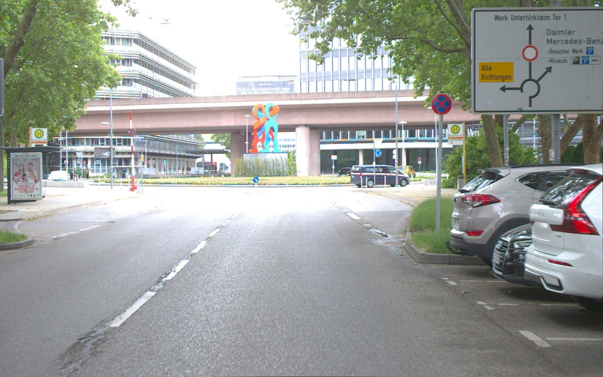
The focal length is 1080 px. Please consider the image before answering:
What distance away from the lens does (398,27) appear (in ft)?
114

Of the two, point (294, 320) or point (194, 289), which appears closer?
point (294, 320)

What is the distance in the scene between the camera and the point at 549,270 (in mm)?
10620

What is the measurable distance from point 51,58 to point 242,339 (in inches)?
2681

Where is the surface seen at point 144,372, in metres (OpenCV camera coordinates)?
(-1.18, 1.41, 8.15)

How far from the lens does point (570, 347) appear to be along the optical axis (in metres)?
9.64

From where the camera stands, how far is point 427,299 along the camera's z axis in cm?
1290

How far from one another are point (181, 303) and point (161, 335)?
2495 mm

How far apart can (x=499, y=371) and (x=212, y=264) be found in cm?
969

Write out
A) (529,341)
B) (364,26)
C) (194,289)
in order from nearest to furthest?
(529,341)
(194,289)
(364,26)

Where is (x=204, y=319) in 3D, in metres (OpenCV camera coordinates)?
(-0.98, 1.39, 11.18)

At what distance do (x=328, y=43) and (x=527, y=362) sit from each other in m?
33.1

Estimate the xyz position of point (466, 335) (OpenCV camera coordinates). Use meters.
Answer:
(1.58, 1.41, 10.17)

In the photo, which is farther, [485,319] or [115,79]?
[115,79]

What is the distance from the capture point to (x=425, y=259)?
58.1 feet

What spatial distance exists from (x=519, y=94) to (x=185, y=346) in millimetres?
11588

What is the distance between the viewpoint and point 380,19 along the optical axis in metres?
42.7

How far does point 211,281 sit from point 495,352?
6.37 metres

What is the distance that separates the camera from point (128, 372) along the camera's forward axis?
8.14 m

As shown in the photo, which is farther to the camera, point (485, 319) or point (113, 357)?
point (485, 319)

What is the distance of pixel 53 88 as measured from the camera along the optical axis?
62.8 metres

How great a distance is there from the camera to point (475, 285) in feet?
47.7

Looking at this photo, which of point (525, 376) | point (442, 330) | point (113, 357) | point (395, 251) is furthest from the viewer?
point (395, 251)
